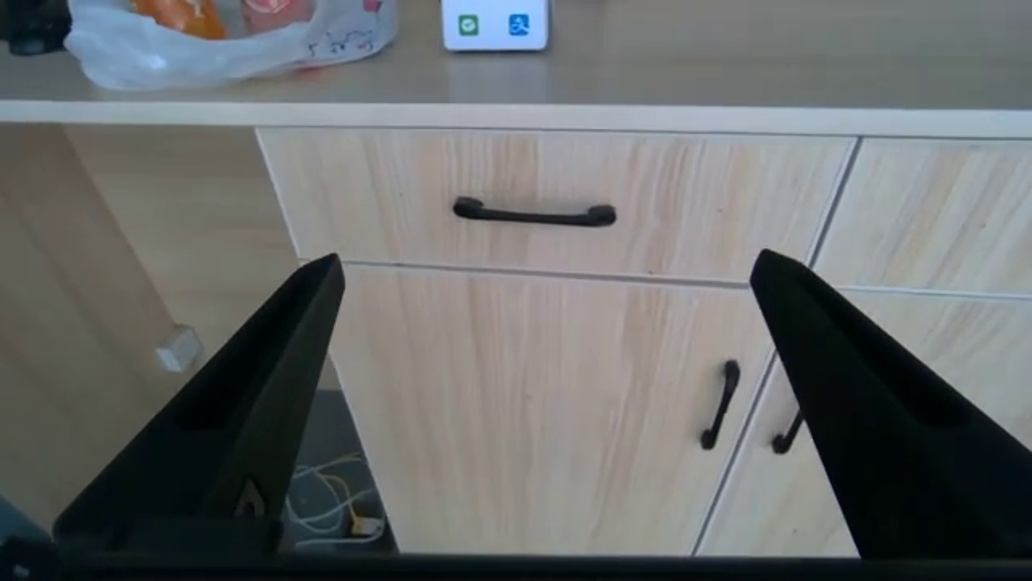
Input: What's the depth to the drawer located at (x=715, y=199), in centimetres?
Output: approximately 41.6 centimetres
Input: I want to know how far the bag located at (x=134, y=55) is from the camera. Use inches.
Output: approximately 13.9 inches
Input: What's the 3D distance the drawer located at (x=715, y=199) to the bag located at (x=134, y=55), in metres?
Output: approximately 0.420 metres
